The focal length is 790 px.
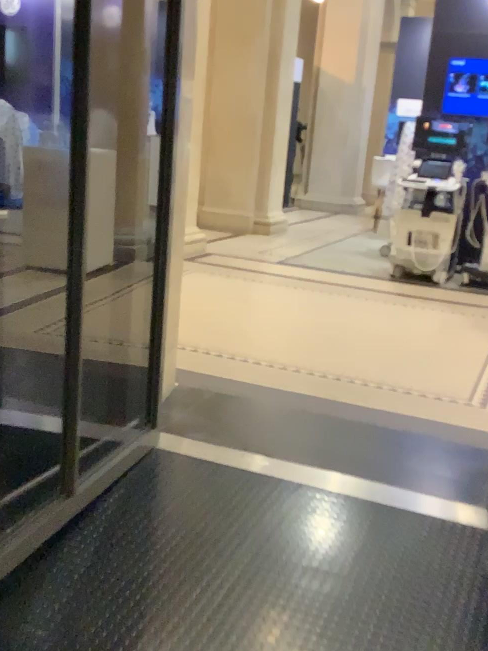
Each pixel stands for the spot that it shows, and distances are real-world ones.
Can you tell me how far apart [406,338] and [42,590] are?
3.09 metres

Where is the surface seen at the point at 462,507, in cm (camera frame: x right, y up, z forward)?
(80, -67, 289)

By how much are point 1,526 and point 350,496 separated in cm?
124

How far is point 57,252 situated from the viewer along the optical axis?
2464 mm

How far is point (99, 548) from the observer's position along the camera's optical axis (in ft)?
8.17

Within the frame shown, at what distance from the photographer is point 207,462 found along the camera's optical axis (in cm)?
314

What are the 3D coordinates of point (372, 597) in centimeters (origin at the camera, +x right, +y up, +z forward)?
(38, -81, 235)

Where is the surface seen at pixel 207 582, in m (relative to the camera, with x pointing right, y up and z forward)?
(-0.11, -0.76, 2.37)

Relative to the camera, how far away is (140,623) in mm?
2177

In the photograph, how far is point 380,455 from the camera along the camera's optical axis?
10.9ft

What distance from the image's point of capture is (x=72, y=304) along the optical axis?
2470 millimetres

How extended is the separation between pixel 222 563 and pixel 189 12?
1.95m

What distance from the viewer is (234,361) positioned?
4.45m

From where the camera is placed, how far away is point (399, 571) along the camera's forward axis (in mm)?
2480

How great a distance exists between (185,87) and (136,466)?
1.50 m

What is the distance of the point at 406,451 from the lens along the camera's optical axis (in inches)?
132
